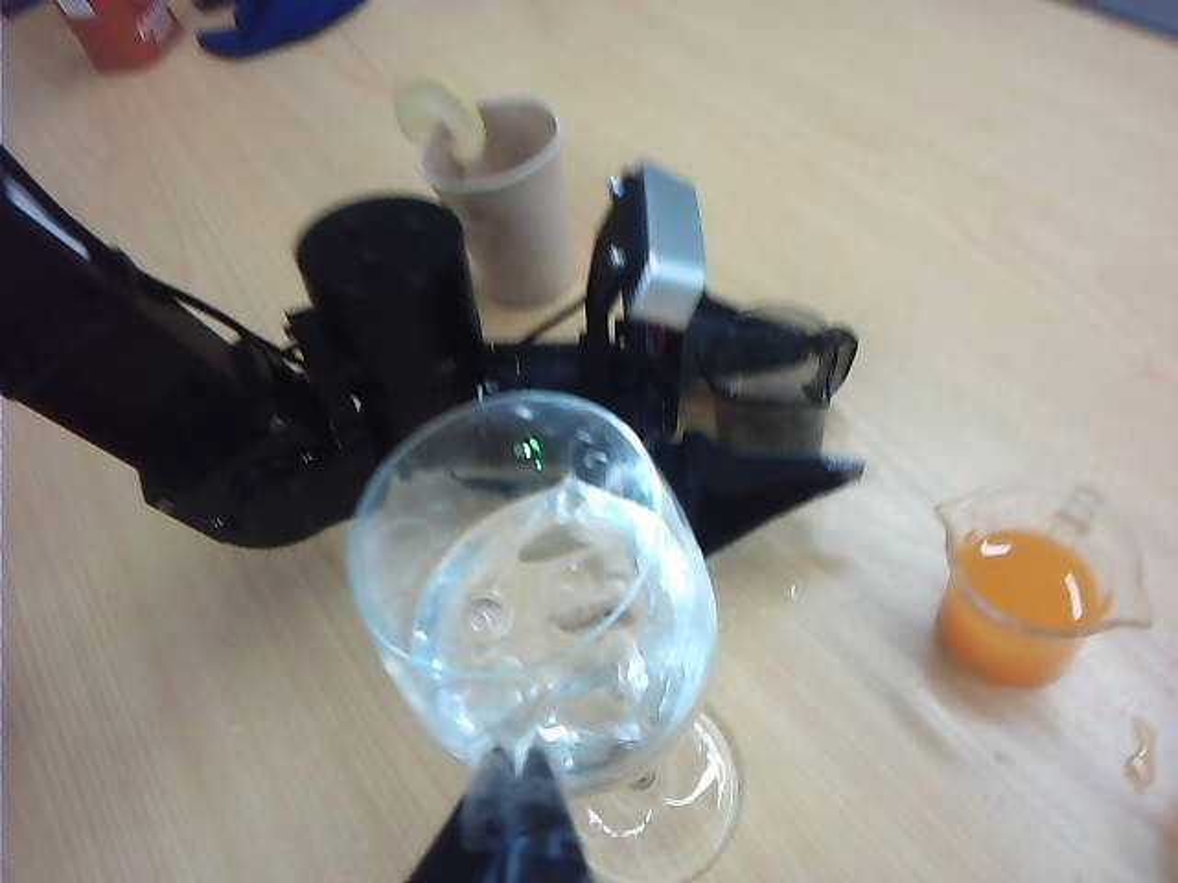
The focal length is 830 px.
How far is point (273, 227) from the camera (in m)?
0.583
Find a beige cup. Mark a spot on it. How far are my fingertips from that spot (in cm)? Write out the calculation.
Where the fingertips would meet: at (521, 764), depth ≈ 9.6 cm
Beige cup: at (508, 197), depth ≈ 41.8 cm
Forward = object depth - fingertip depth = 41.8 - 9.6 = 32.2 cm
Right of the fingertips ≈ -3.6 cm
Down from the fingertips ≈ -15.8 cm
Straight-line distance = √(forward² + right² + down²) = √(32.2² + (-3.6)² + (-15.8)²) = 36.0 cm
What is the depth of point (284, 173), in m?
0.620
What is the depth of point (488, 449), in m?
0.191
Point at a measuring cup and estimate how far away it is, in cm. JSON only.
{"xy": [1044, 569], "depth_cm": 30.4}
